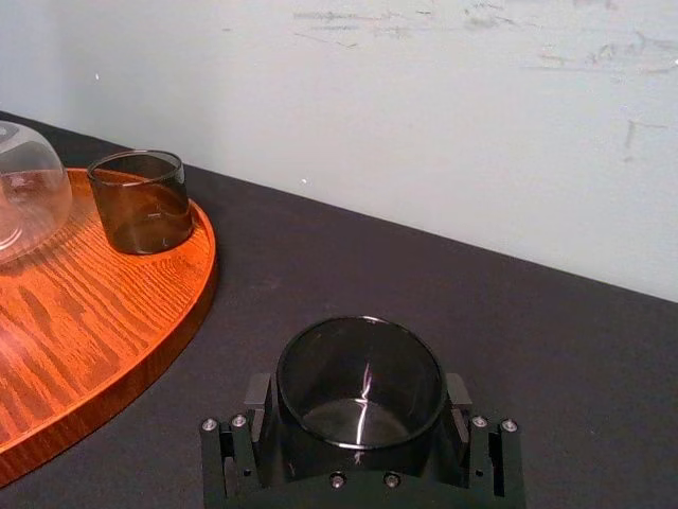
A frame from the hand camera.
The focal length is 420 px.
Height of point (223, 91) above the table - 8.6 cm
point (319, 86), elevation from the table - 10.5 cm
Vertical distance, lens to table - 18.4 cm
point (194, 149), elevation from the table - 1.6 cm
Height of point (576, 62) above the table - 14.6 cm
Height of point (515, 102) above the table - 11.6 cm
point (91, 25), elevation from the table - 13.3 cm
